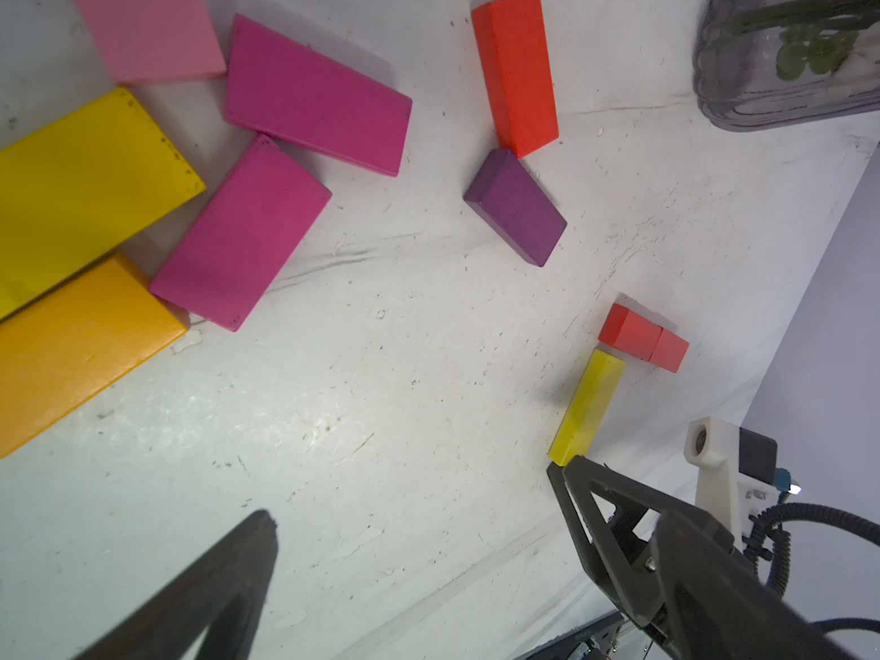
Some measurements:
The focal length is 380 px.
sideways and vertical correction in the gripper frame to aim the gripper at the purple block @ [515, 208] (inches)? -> It's 0.9 inches right and 1.9 inches up in the gripper's frame.
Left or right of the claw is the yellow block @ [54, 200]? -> I'm going with left.
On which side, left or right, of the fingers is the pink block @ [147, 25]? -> Confirmed: left.
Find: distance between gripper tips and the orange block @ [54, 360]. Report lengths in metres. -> It's 0.130 metres.
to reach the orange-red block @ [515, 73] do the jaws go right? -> yes
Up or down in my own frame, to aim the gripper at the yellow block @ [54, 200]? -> In gripper coordinates, the vertical direction toward the yellow block @ [54, 200] is up.
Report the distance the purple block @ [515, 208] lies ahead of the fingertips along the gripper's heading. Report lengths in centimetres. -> 13.0 centimetres along the approach axis.
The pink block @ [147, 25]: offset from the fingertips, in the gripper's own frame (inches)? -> The TCP reaches the pink block @ [147, 25] after a tool-frame translation of 3.4 inches left, 4.2 inches up and 2.4 inches forward.
